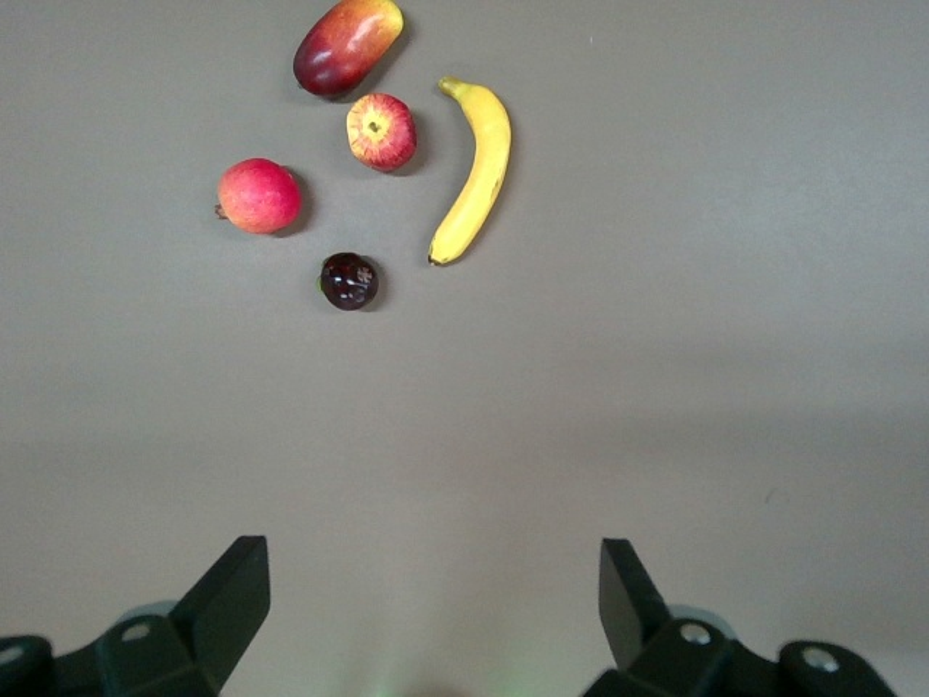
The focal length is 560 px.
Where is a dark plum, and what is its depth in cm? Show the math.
Location: (346, 276)
Edges: (320, 281), (378, 281)
Size in pixels = 378 − 320 = 58 px
Actual size ≈ 5.9 cm
Depth = focal length × actual size / size in pixels = 560 × 5.9 / 58 = 57.0 cm
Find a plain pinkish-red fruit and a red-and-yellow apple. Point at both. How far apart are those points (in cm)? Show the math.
Plain pinkish-red fruit: pixel (259, 195), depth ≈ 55.3 cm
Red-and-yellow apple: pixel (379, 122), depth ≈ 54.0 cm
Difference in the image plane ≈ 13.8 cm
Depth difference = 55.3 − 54.0 = 1.3 cm
Total distance = √(difference in the image plane² + depth difference²) = √(13.8² + 1.3²) = 13.9 cm
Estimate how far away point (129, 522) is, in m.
0.687
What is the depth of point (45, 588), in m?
0.707
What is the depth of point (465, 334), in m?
0.627
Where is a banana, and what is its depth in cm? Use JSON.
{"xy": [485, 115], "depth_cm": 56.0}
